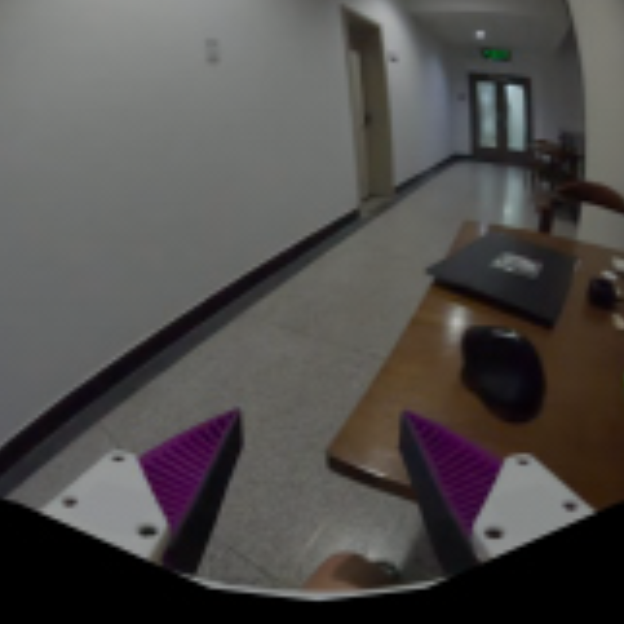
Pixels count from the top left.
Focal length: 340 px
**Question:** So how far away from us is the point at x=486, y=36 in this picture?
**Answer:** Roughly 3.67 meters.

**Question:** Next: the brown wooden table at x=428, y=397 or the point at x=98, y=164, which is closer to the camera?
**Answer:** The brown wooden table at x=428, y=397.

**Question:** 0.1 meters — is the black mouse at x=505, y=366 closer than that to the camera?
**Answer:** No.

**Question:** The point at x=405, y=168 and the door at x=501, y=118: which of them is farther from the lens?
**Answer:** The door at x=501, y=118.

